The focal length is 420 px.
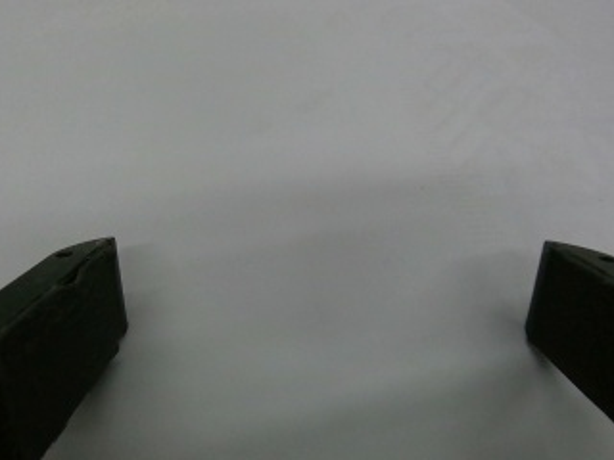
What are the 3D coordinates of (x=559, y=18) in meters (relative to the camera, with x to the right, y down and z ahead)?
(0.096, -0.081, 0.164)

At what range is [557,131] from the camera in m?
0.140

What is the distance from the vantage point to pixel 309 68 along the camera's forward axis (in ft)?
0.485

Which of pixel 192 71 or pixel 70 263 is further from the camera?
pixel 192 71

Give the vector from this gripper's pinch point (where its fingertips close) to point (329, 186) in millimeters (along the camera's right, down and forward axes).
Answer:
(3, -21, 13)

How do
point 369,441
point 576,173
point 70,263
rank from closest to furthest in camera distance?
point 70,263 → point 369,441 → point 576,173

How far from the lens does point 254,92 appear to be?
5.59 inches

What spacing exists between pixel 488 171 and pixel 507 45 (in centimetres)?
5.8

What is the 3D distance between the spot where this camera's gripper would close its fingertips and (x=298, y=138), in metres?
0.043

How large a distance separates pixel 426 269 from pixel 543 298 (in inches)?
1.31

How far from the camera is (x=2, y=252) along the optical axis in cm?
11.4

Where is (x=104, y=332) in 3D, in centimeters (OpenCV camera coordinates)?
(-3.9, 2.0, 7.8)

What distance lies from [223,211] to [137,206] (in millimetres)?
26

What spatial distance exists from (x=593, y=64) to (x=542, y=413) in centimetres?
12.4

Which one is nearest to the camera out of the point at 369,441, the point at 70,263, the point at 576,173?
the point at 70,263

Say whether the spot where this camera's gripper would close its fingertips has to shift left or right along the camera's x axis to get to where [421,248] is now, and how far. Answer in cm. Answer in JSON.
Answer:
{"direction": "right", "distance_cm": 2.9}

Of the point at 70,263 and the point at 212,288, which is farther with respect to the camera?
the point at 212,288

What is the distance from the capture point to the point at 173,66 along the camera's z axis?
0.146 metres

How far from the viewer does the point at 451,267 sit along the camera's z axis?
11.8 centimetres

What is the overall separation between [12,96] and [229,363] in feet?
0.389

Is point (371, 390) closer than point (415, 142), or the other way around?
point (371, 390)

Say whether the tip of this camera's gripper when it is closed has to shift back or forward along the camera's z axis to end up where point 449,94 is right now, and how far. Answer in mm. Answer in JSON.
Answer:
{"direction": "forward", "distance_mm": 31}

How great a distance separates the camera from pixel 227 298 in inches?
4.39

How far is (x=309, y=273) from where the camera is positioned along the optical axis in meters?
0.115

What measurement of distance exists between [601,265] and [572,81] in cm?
10.1

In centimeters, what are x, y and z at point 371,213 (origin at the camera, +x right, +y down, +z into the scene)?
(1.9, -0.5, 12.4)

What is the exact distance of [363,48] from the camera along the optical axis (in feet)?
0.501
